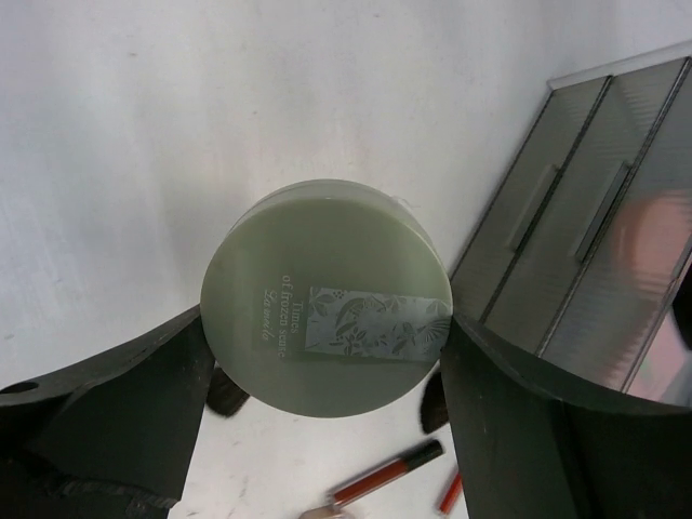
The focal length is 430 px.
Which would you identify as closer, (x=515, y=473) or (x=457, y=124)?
(x=515, y=473)

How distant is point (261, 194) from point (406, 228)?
175mm

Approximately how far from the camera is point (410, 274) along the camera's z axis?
120 mm

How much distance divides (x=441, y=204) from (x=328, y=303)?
0.760 ft

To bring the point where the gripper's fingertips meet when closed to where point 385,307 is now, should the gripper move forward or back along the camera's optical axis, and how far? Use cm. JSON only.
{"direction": "back", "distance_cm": 2.7}

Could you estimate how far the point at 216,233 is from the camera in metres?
0.264

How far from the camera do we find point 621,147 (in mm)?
281

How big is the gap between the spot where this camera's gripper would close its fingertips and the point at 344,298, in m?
0.030

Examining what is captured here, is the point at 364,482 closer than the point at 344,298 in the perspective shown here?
No

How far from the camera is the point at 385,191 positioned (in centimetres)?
30.9

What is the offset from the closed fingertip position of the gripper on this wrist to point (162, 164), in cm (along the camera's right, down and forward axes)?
(-10.1, -7.5, 9.6)

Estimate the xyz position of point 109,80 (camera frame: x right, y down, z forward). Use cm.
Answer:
(-12.9, -10.1, 22.8)

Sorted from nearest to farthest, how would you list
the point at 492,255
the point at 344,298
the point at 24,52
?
the point at 344,298, the point at 24,52, the point at 492,255

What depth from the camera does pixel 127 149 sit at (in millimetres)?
236

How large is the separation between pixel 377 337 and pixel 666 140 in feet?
0.822

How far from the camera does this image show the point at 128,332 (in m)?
0.250

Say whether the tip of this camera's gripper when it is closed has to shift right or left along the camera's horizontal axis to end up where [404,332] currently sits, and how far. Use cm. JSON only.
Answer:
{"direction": "right", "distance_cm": 2.4}

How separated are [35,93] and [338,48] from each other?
17.6cm

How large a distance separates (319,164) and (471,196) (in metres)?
0.133

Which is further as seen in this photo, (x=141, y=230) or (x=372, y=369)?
(x=141, y=230)

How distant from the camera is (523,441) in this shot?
7.5 cm

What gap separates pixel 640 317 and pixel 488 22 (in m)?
0.243

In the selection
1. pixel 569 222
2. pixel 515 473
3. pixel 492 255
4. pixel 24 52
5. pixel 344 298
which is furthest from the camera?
pixel 492 255

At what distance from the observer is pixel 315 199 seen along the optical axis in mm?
112

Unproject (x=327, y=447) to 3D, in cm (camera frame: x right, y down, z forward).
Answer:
(-1.5, 13.7, 32.0)

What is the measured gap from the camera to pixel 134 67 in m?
0.232

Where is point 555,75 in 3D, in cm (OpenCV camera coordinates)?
(17.9, -16.4, 36.0)
